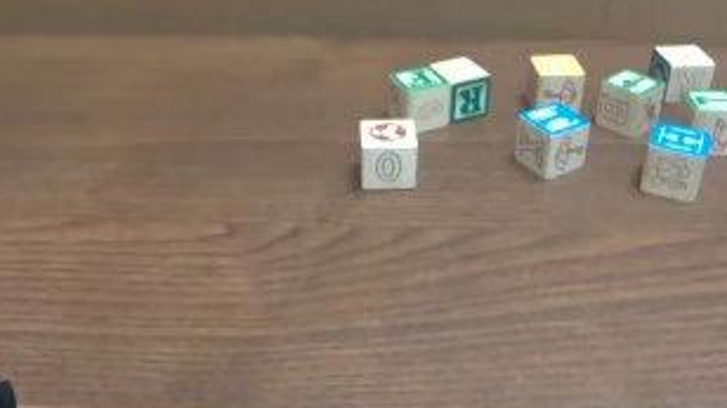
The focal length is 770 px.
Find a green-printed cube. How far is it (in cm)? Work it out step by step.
Location: (718, 112)
Opposite edges: (716, 90), (716, 154)
Span in pixels = 154 − 90 = 64 px
Physical span ≈ 3.8 cm
Depth = focal length × physical span / span in pixels = 770 × 3.8 / 64 = 45.7 cm
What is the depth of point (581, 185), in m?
0.437
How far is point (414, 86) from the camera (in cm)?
47.7
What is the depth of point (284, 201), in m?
0.424
